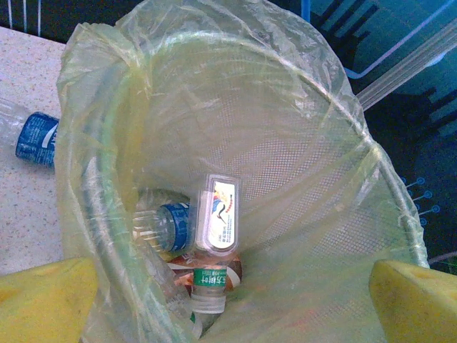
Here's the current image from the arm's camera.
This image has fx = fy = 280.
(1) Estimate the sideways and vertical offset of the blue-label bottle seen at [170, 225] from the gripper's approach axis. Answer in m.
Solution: left by 0.080 m, then down by 0.151 m
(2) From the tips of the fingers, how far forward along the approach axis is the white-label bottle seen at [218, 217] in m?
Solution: 0.201 m
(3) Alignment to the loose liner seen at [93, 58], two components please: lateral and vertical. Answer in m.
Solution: left by 0.071 m, then up by 0.060 m
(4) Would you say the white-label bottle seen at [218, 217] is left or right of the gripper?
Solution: left
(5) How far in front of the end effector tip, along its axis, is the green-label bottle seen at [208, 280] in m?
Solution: 0.153 m
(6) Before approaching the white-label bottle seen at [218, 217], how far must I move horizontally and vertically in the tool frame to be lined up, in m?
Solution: left by 0.016 m, then down by 0.126 m
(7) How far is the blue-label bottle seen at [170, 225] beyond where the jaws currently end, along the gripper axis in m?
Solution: 0.216 m
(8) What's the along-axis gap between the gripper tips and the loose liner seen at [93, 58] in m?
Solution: 0.081 m
